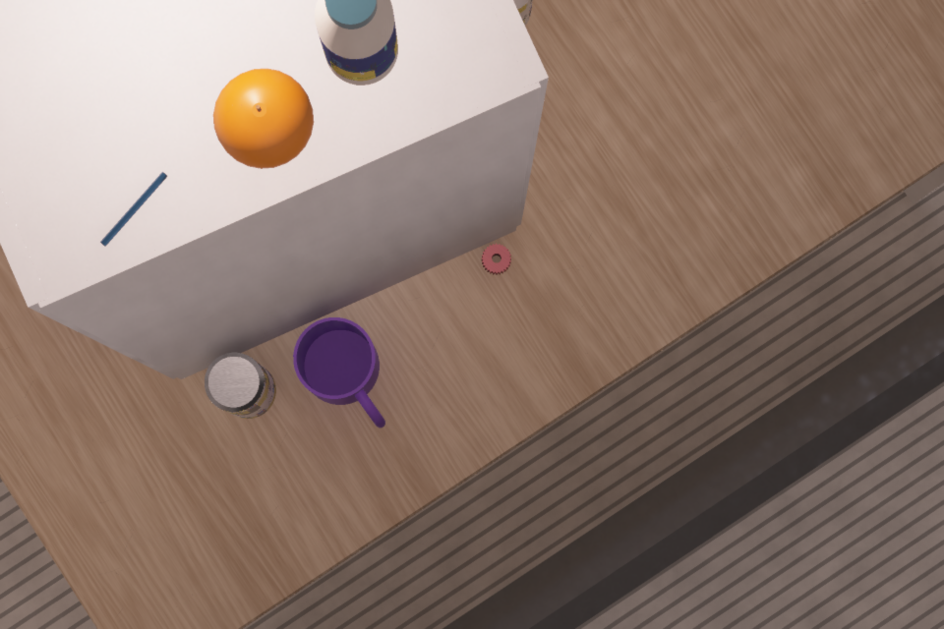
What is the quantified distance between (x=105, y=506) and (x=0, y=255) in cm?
26.0

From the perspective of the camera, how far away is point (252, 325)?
1934 mm

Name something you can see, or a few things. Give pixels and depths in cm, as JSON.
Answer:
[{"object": "mug", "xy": [338, 364], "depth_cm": 208.8}]

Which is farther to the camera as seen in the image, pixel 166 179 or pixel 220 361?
pixel 220 361

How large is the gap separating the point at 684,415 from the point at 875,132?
0.82 metres

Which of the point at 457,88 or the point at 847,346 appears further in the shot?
the point at 847,346

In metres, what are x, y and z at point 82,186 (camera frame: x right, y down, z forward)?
(-0.247, -0.081, 1.404)

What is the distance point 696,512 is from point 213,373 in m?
0.46

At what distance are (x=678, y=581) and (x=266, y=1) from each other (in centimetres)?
158.4

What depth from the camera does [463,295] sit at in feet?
6.88

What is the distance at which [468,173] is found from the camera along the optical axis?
1630mm

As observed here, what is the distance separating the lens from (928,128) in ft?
6.94

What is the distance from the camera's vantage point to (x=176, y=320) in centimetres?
170.8

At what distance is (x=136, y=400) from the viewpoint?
2088 mm

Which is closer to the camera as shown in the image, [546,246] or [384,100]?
[384,100]

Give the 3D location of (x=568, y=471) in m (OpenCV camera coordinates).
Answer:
(0.125, 0.203, 2.862)

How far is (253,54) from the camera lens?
1.41 metres

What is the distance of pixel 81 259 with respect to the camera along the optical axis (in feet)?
4.59
